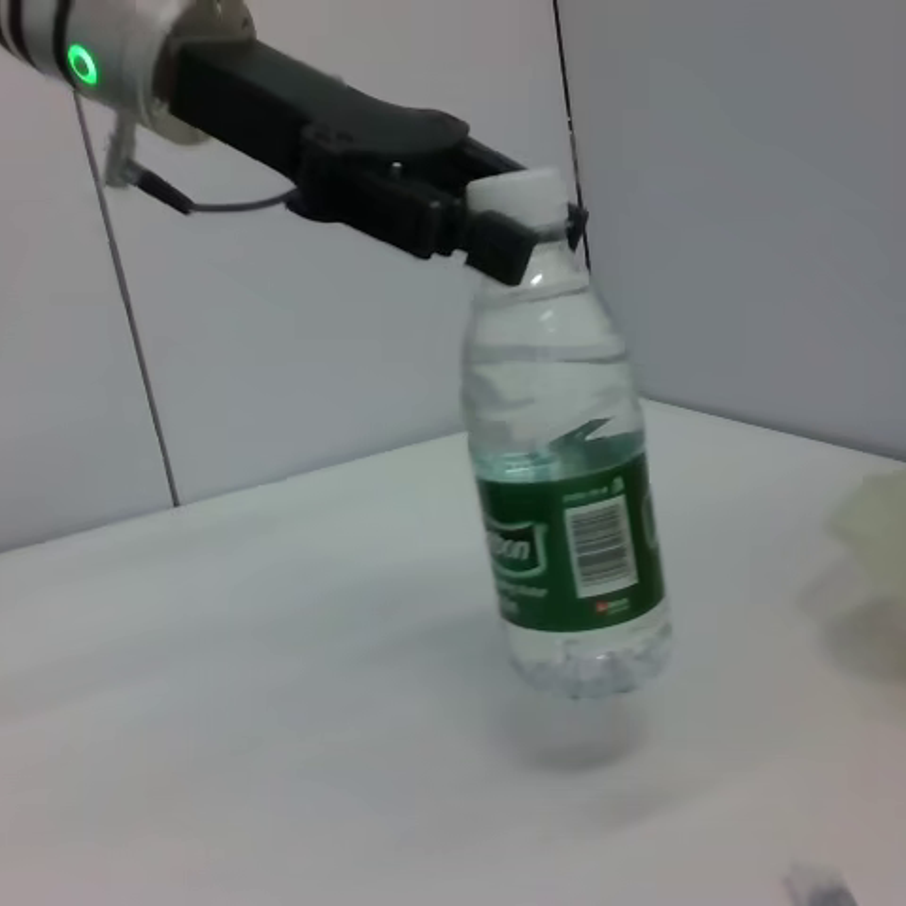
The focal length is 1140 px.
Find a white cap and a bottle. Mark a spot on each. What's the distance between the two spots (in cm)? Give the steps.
White cap: at (531, 197), depth ~ 37.7 cm
Bottle: at (552, 410), depth ~ 38.4 cm
Offset across the image ~ 7.0 cm
Depth offset = 38.4 - 37.7 = 0.7 cm
Total distance = sqrt(offset across the image**2 + depth offset**2) = sqrt(7.0**2 + 0.7**2) = 7.0 cm
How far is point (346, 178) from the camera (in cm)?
38.8
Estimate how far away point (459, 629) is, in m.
0.587
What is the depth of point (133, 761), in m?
0.511
